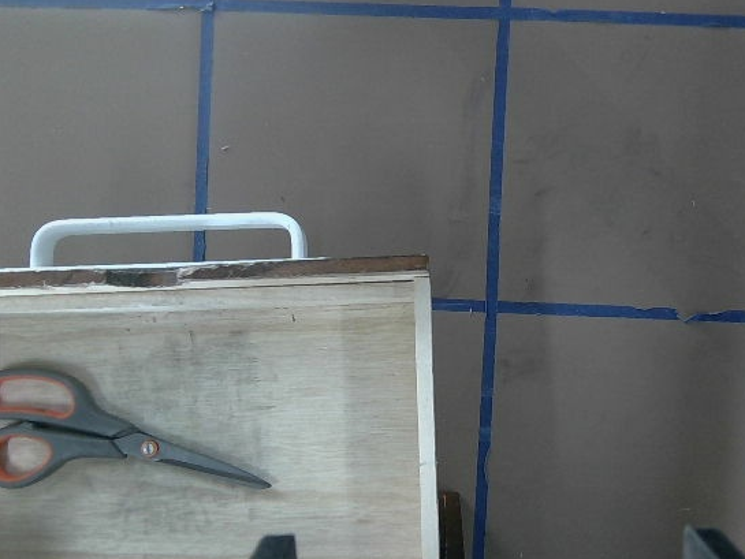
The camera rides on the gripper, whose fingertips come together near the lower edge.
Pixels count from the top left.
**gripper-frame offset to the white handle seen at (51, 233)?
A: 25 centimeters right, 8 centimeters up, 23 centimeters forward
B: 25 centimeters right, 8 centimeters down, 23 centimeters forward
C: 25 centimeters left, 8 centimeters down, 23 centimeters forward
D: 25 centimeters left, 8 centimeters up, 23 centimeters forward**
D: 25 centimeters left, 8 centimeters up, 23 centimeters forward

